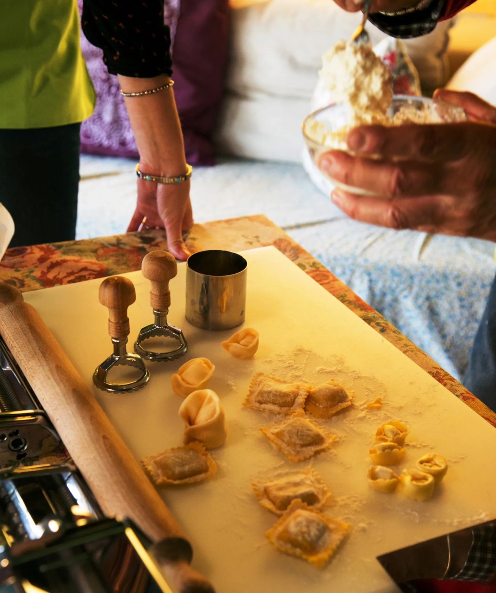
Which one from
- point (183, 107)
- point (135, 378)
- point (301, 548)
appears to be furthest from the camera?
point (183, 107)

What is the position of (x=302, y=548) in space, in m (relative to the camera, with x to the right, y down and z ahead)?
(0.05, 0.24, 0.58)

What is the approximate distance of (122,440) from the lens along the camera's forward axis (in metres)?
0.68

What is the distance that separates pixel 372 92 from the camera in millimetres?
728

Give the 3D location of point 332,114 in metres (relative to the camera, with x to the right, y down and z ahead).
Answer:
(0.10, -0.21, 0.72)

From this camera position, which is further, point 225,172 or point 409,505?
point 225,172

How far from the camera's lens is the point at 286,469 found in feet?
2.23

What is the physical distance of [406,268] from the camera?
5.80 feet

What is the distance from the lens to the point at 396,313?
1757 mm

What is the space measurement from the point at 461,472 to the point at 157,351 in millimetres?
435

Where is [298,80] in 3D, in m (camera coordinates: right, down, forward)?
(0.19, -0.81, 2.27)

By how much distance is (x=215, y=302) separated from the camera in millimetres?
915

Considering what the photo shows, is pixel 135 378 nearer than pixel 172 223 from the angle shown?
Yes

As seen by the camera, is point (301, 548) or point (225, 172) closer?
point (301, 548)

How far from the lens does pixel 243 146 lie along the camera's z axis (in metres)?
2.41

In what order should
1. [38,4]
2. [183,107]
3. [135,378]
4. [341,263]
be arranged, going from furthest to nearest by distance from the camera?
[183,107]
[341,263]
[38,4]
[135,378]

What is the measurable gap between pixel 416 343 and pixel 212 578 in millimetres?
1268

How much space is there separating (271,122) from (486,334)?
132 centimetres

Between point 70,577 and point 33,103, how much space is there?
105 cm

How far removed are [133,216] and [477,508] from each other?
0.93m

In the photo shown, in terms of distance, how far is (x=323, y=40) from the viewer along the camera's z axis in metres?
2.20

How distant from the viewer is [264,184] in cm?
226

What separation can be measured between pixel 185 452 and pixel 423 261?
128 centimetres
